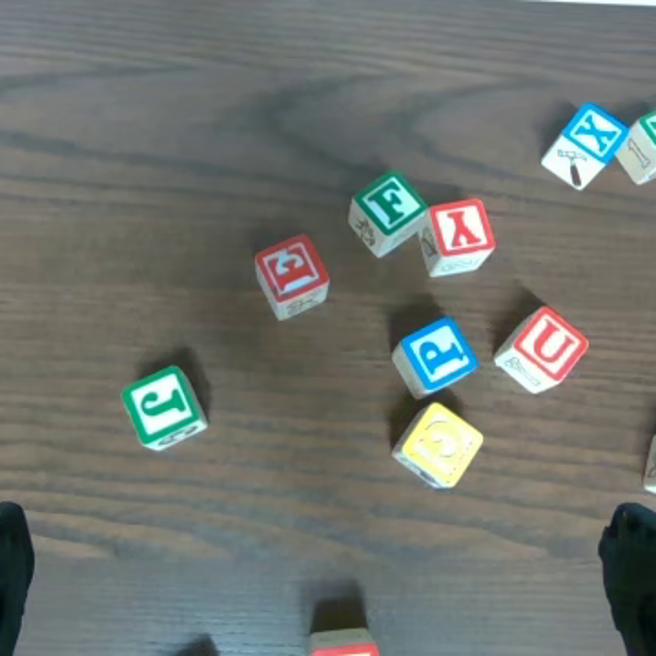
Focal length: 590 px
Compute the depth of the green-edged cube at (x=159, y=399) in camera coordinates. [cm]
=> 28.4 centimeters.
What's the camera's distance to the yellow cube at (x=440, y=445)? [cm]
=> 28.3 centimeters.
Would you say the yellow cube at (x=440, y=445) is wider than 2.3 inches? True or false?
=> False.
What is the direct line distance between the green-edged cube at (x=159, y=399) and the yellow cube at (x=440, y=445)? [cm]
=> 13.6 centimeters.
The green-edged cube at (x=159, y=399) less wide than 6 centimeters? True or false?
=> True.
